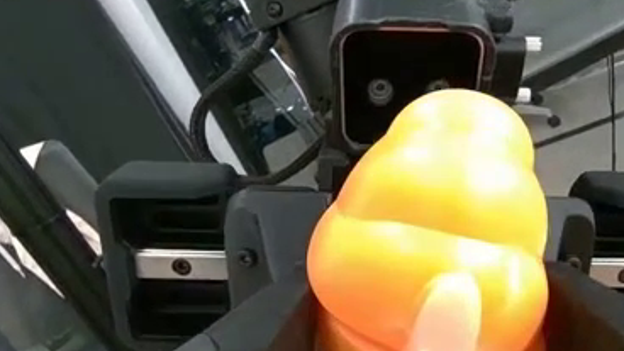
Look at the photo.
| depth separation pixel [345, 224] to pixel [92, 24] | 10.2 feet |
| spatial distance pixel [73, 82] to pixel [345, 224] | 10.7 feet |
| camera range to pixel [92, 119] | 10.1 feet |
| distance camera to pixel [365, 228] | 0.3 feet |
| pixel [531, 275] depth value | 0.3 feet |
